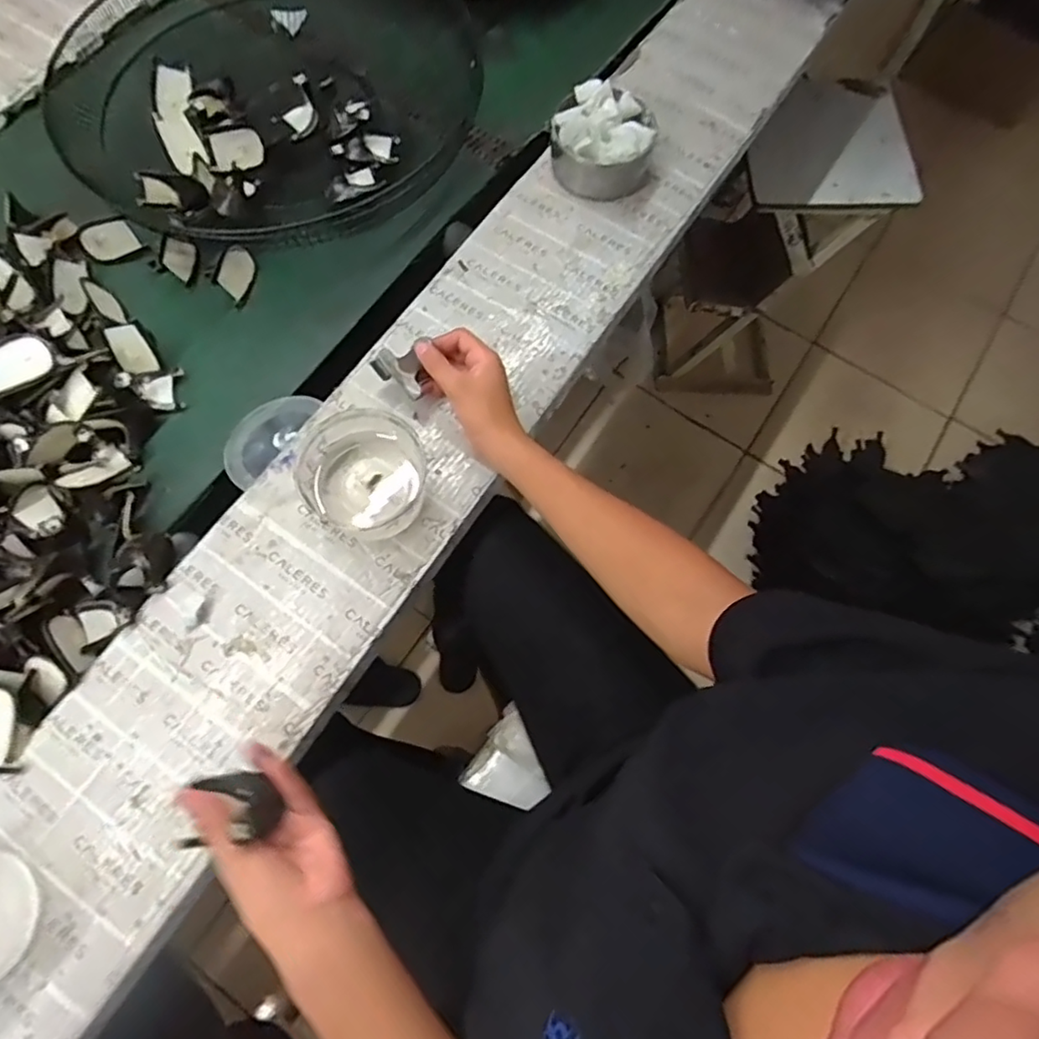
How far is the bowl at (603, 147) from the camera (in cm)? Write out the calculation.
Edge pixels: (598, 78), (598, 201)
True size: about 14.4 cm
Size in pixels = 201 - 78 = 123 px
Focal length: about 610 px
Distance from the camera = focal length * true size / size in pixels = 610 * 14.4 / 123 = 71.4 cm
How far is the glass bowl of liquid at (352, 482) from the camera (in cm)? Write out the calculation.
Edge pixels: (293, 474), (426, 474)
True size: about 12.8 cm
Size in pixels = 426 - 293 = 133 px
Distance from the camera = focal length * true size / size in pixels = 610 * 12.8 / 133 = 58.7 cm
